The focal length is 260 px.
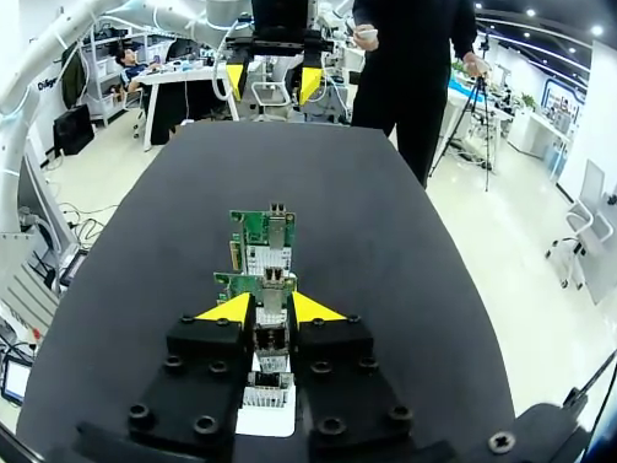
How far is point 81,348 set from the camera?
22.7 cm

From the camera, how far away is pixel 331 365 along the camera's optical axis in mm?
72

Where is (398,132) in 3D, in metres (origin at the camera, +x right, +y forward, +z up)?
(0.409, 1.047, 0.429)

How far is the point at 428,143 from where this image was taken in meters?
1.000

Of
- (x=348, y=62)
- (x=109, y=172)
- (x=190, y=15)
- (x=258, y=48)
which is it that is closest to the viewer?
(x=258, y=48)

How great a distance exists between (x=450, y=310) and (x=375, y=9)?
3.252ft

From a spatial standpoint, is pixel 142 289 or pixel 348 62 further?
pixel 348 62

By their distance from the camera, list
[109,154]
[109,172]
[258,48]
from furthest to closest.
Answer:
[109,154] → [109,172] → [258,48]

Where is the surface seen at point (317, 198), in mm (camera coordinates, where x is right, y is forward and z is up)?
(17, 507, 65)

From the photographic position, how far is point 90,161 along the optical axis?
1955 mm

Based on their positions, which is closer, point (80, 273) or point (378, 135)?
point (80, 273)

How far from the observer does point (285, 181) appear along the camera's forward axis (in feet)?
1.774

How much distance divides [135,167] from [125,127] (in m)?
1.298

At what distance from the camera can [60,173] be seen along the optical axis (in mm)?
1753

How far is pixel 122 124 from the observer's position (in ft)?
8.599

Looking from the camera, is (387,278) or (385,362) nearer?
(385,362)

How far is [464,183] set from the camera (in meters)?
2.168

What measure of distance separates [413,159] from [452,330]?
0.924 metres

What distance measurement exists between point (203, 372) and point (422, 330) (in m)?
0.329

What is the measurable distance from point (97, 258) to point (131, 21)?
0.565 metres

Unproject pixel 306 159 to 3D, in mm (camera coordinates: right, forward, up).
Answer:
(-5, 615, 175)

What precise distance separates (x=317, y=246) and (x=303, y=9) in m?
0.341

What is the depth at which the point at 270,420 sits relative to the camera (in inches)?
8.79
